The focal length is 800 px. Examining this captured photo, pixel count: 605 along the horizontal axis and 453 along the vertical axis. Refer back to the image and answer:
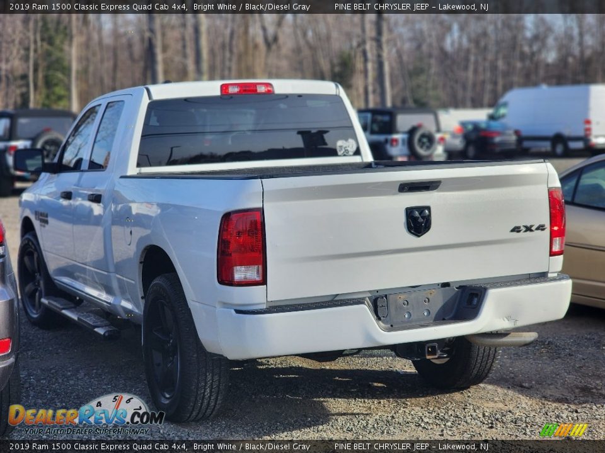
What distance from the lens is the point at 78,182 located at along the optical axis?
19.8 feet

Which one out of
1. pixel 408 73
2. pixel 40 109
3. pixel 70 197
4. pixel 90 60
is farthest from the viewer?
pixel 408 73

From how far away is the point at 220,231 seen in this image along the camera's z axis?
3.94 metres

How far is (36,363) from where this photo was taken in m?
5.96

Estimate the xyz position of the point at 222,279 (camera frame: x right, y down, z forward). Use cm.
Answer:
(-39, 26, 394)

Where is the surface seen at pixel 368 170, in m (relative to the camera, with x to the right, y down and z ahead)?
(0.34, -0.29, 4.12)

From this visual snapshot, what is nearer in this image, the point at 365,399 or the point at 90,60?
the point at 365,399

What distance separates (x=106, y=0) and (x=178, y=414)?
3521 cm

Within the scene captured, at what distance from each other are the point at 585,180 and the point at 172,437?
14.6 ft

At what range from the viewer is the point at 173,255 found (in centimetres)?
441

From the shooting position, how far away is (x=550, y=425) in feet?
15.0

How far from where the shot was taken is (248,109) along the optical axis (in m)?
5.93

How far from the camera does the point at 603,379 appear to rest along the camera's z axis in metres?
5.40

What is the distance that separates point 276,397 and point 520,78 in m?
76.4

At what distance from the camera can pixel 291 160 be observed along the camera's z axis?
601cm

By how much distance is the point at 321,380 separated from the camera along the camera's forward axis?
17.9 ft

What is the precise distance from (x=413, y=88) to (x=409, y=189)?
67458mm

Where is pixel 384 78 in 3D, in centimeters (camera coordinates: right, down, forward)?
(324, -589, 3192)

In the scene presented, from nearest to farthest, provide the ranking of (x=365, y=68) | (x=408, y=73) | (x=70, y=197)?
(x=70, y=197)
(x=365, y=68)
(x=408, y=73)

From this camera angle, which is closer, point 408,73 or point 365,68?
point 365,68

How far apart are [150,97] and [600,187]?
3923mm

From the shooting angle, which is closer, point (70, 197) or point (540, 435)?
point (540, 435)

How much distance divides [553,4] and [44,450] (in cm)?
7656
